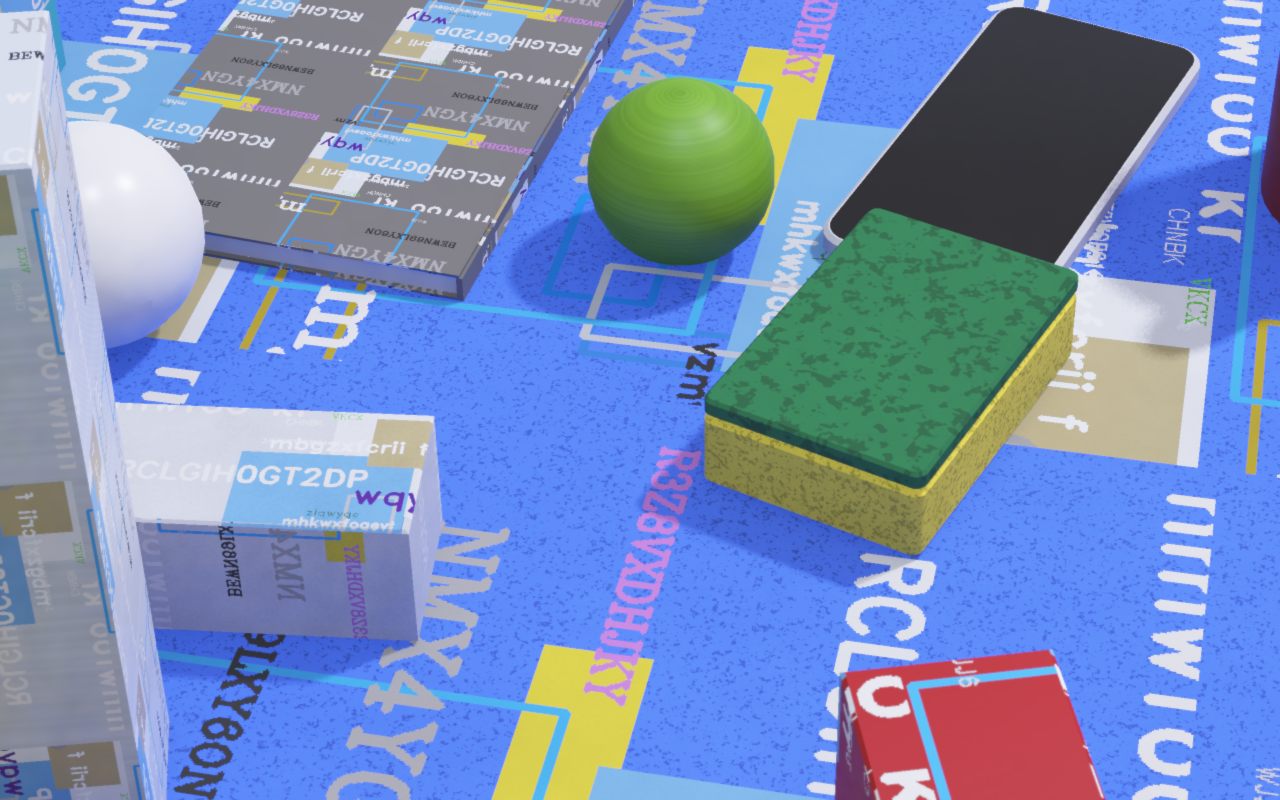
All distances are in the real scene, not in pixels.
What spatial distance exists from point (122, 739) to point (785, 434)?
0.683 feet

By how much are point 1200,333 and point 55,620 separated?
37.3 cm

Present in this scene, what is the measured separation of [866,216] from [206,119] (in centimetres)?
22.5

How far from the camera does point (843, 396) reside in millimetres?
791

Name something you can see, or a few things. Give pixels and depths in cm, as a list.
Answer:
- ball [681, 171]: 85.0 cm

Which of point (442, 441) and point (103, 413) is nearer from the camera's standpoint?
point (103, 413)

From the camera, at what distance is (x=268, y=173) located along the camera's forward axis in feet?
2.998

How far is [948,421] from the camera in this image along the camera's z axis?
0.782m

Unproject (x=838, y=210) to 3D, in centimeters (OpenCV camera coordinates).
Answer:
(6.1, -5.8, 89.6)

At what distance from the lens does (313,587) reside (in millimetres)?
754

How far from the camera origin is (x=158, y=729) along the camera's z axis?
0.715 metres

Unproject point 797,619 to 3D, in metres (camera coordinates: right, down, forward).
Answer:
(0.042, 0.058, 0.768)

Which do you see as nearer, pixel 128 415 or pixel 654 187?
pixel 128 415

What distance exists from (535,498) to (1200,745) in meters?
0.195

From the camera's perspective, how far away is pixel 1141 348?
854 mm

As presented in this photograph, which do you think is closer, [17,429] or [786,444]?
[17,429]

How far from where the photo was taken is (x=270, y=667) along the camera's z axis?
0.758m

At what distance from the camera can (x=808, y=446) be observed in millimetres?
780
